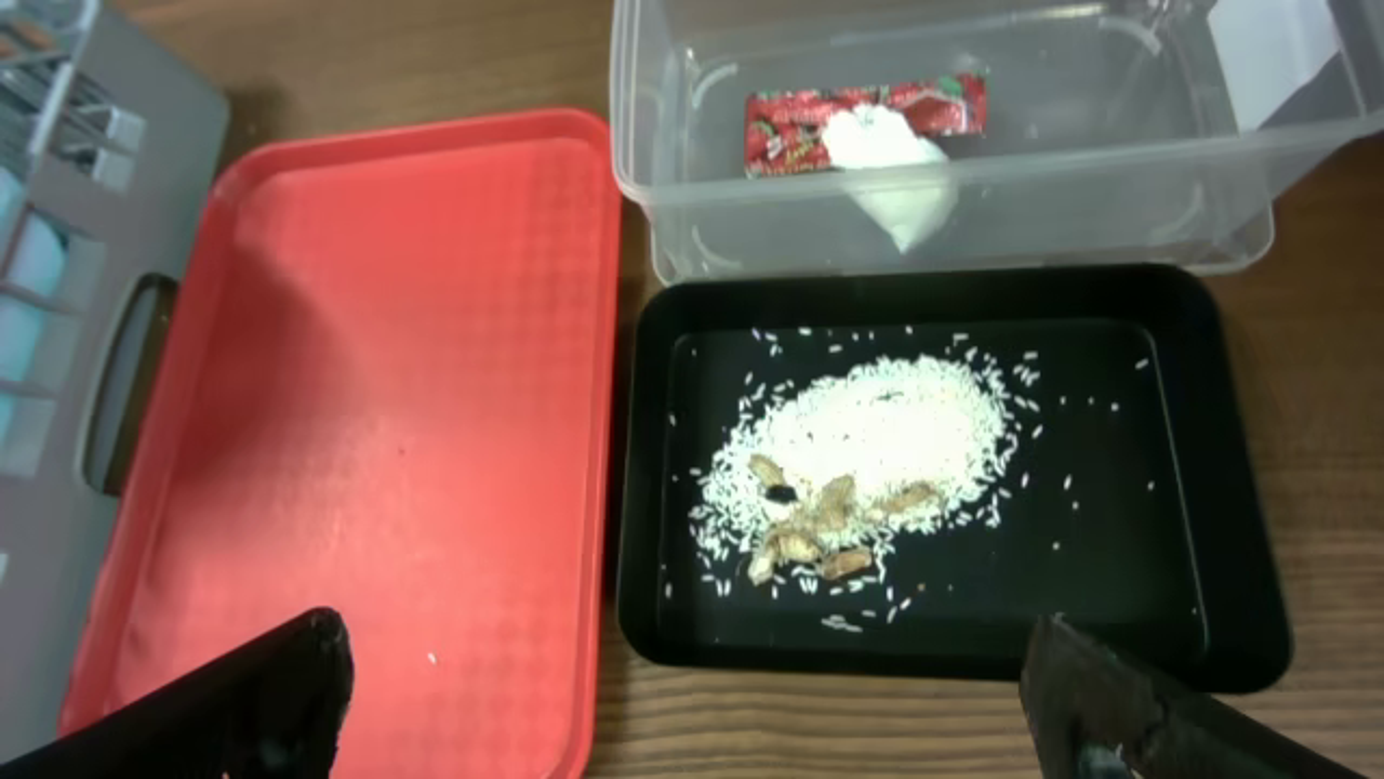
Q: Measure the width of the black tray from the image. Measure in metres.
A: roughly 0.190 m
Q: Longest side of the black tray — how long (metres)?
A: roughly 0.273 m
Q: Tell me the distance between the camera and the black tray. Measure in metres.
A: roughly 0.314 m
